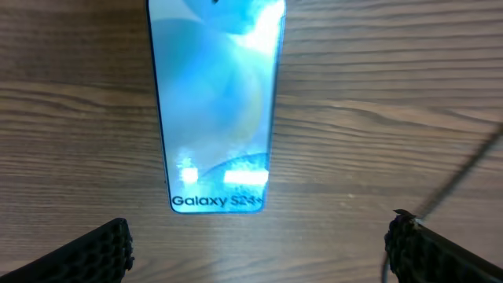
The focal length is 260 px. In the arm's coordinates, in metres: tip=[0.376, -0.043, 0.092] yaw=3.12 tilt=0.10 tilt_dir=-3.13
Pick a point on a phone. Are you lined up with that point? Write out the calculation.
Phone: at (215, 36)
Spot straight below the gripper: (238, 134)
Error right in the picture ≈ -0.012 m
Error up in the picture ≈ 0.063 m
Picture right, in the arm's axes = (cos(yaw), sin(yaw)) = (cos(3.12), sin(3.12)) = (-1.000, 0.022)
Picture up, in the arm's axes = (-sin(yaw), cos(yaw)) = (-0.022, -1.000)
Move = error right * picture right + error up * picture up = -0.012 * (-1.000, 0.022) + 0.063 * (-0.022, -1.000) = (0.011, -0.063) m
Target = tip + move = (0.376, -0.043) + (0.011, -0.063) = (0.387, -0.106) m
Distance to move = sqrt(0.011^2 + (-0.063)^2) = 0.064 m
Lined up (within 0.02 m)? 0.064 >= 0.02, so no
